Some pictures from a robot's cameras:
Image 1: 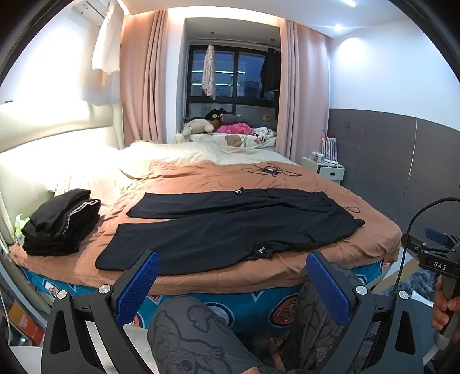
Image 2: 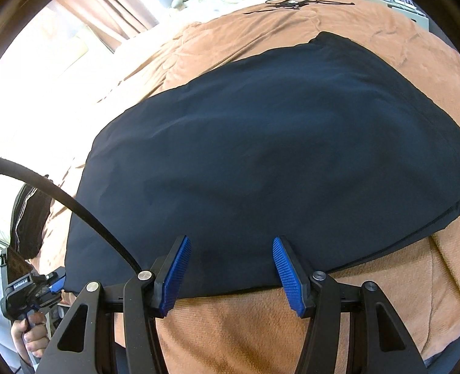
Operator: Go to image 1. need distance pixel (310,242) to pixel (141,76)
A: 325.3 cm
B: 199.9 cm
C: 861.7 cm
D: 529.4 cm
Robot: B: 199.9 cm
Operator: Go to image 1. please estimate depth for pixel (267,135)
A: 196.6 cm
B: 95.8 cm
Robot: A: 196.6 cm
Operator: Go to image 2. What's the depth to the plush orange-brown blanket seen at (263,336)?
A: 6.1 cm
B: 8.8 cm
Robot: B: 8.8 cm
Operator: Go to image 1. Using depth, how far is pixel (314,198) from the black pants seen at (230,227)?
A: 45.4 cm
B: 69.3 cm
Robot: A: 45.4 cm
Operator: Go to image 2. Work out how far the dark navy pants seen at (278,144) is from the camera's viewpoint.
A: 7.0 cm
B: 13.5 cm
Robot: B: 13.5 cm
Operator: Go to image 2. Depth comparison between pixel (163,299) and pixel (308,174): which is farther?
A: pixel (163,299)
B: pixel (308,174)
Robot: B: pixel (308,174)
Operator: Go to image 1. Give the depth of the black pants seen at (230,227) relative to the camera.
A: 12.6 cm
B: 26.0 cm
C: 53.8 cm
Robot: C: 53.8 cm
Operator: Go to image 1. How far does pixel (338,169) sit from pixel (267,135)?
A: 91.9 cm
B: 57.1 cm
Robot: A: 91.9 cm
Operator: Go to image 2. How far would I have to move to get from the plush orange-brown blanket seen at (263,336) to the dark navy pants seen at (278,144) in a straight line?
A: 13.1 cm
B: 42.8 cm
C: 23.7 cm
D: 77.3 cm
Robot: A: 13.1 cm
